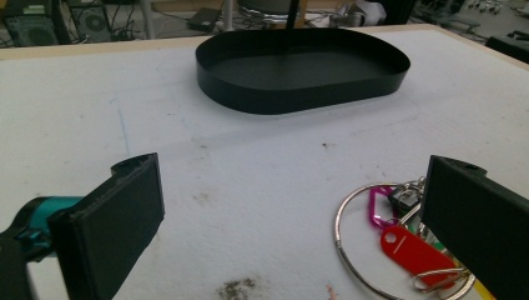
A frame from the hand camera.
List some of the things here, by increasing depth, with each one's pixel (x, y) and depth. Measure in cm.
- red key tag: [417, 256], 17.5 cm
- pink key tag: [376, 220], 20.2 cm
- black oval tray: [263, 71], 35.6 cm
- black computer tower: [28, 23], 109.2 cm
- black computer tower: [90, 18], 132.1 cm

